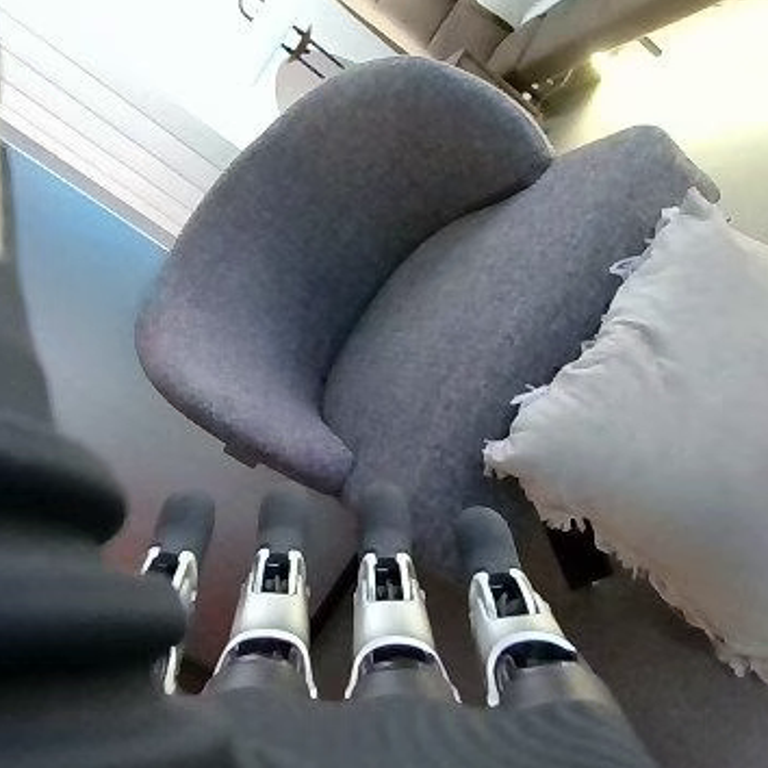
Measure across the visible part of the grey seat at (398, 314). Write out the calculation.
Real size ≈ 63.6 cm
Opposite edges: (315, 487), (505, 97)
Size in the image = √((505 - 315)² + (487 - 97)²) = 434 px
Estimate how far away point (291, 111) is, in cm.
127.9
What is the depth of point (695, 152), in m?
1.44
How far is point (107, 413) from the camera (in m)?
1.38
